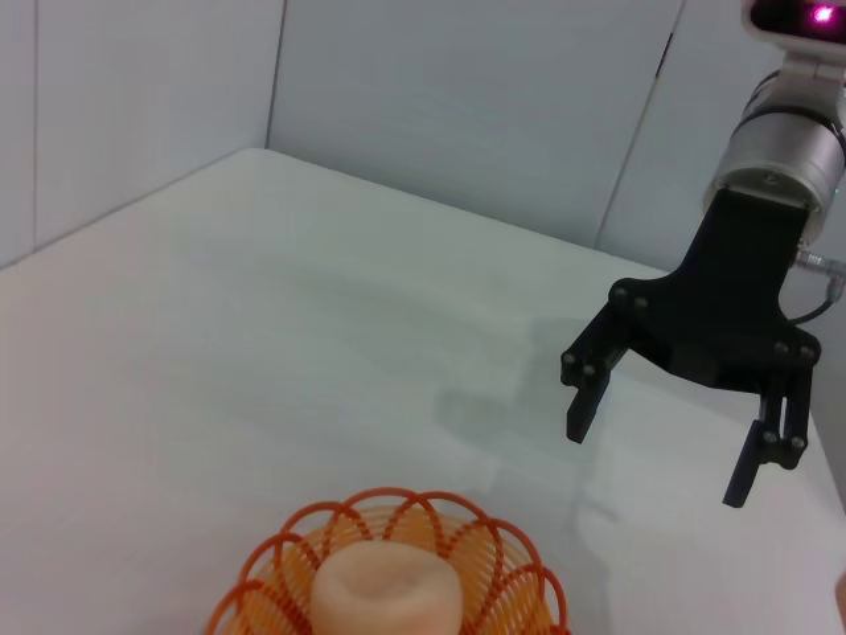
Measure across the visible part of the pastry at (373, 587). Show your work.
Physical span ~ 6.1 cm
Endpoints: (312, 587), (460, 587)
Span in the image = 460 - 312 = 148 px
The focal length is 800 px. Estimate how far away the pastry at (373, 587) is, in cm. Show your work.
Depth = focal length * physical span / span in the image = 800 * 6.1 / 148 = 33.0 cm
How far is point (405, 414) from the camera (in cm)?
51.7
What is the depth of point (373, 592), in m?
0.311
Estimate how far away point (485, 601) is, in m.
0.360
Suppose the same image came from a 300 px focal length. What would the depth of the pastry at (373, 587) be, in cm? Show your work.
Depth = focal length * physical span / span in the image = 300 * 6.1 / 148 = 12.4 cm
